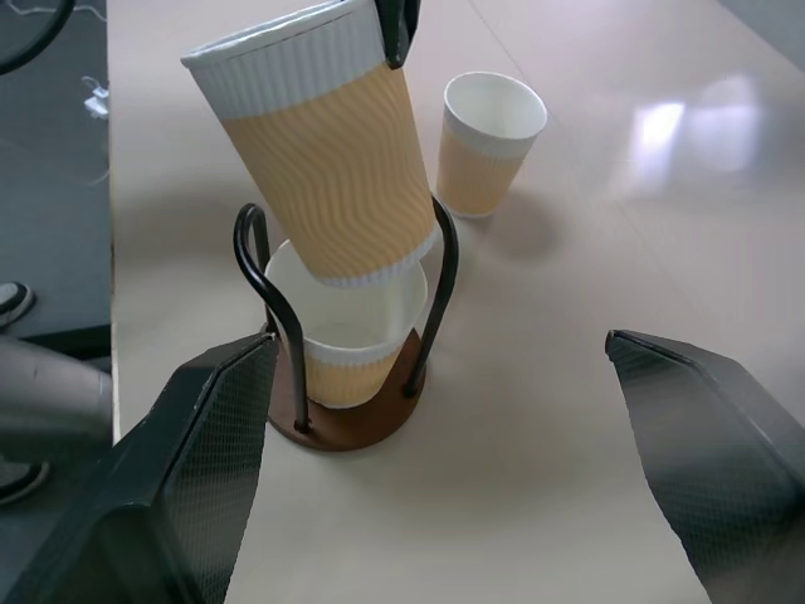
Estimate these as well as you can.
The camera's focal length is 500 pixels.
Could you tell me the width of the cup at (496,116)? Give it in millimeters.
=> 60
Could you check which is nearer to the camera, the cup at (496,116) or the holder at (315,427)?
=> holder
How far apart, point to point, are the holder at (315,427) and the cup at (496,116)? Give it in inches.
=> 9.9
